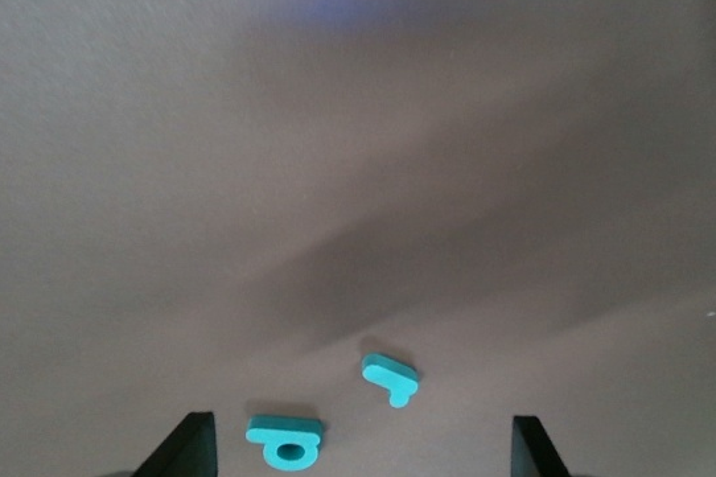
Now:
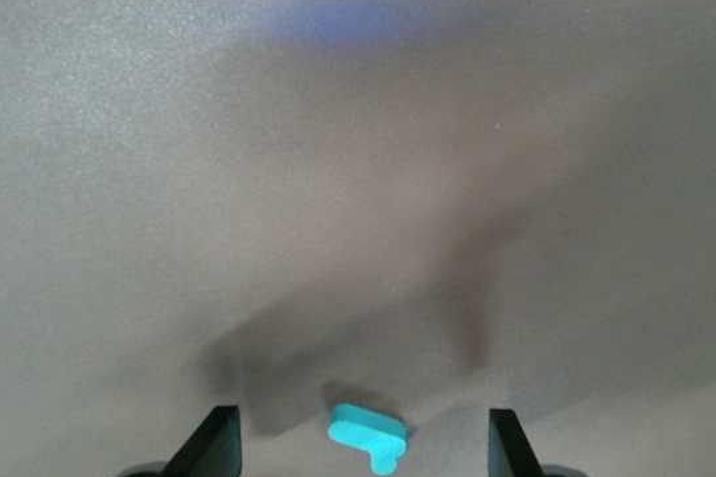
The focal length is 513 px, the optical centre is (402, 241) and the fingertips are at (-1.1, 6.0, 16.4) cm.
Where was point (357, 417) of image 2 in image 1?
[382, 363]
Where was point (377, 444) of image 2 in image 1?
[396, 384]
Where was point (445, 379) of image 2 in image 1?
[453, 339]
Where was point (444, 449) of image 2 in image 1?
[445, 391]
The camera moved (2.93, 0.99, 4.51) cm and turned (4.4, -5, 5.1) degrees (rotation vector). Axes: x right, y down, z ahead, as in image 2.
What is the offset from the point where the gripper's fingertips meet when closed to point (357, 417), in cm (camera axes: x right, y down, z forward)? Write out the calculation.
In image 1: (382, 363)
Lens distortion: small
Corrected for the turn = (382, 363) rotated by (-4.4, 5, -5.1) degrees = (440, 405)
Shift in x = 440 - 357 = 83 px
Pixels from centre = 440 - 402 = 38 px
Depth = (focal length × move right - pixels from centre × move ahead) / shift = (513 × 2.93 - 38 × 4.51) / 83 = (1503.09 - 171.38) / 83 = 1331.71 / 83 = 16.0 cm
Right of the camera = (x - centre x) × depth / focal length = (357 - 402) × 16.0 / 513 = -1.4 cm
Down from the camera = (y - centre y) × depth / focal length = (417 - 241) × 16.0 / 513 = 5.5 cm
Offset = (right, down, depth) - fingertips = (-1.4, 5.5, 16.0) - (-1.1, 6.0, 16.4) = (-0.3, -0.5, -0.4) cm
Between the fingers? yes
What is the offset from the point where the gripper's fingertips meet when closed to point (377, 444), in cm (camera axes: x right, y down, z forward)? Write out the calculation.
In image 1: (396, 384)
Lens distortion: small
Corrected for the turn = (396, 384) rotated by (-4.4, 5, -5.1) degrees = (456, 426)
Shift in x = 456 - 377 = 79 px
Pixels from centre = 456 - 402 = 54 px
Depth = (focal length × move right - pixels from centre × move ahead) / shift = (513 × 2.93 - 54 × 4.51) / 79 = (1503.09 - 243.54) / 79 = 1259.55 / 79 = 15.9 cm
Right of the camera = (x - centre x) × depth / focal length = (377 - 402) × 15.9 / 513 = -0.8 cm
Down from the camera = (y - centre y) × depth / focal length = (444 - 241) × 15.9 / 513 = 6.3 cm
Offset = (right, down, depth) - fingertips = (-0.8, 6.3, 15.9) - (-1.1, 6.0, 16.4) = (0.3, 0.3, -0.5) cm
Between the fingers? yes
